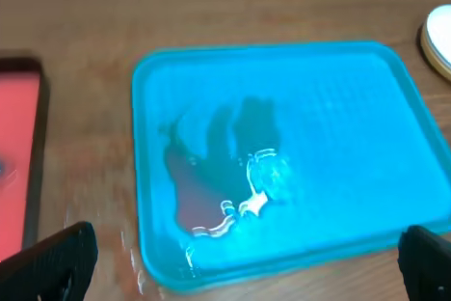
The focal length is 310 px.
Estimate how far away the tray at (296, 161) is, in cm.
42.0
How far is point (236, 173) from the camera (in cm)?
38.1
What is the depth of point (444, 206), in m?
0.402
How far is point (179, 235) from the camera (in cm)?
33.7
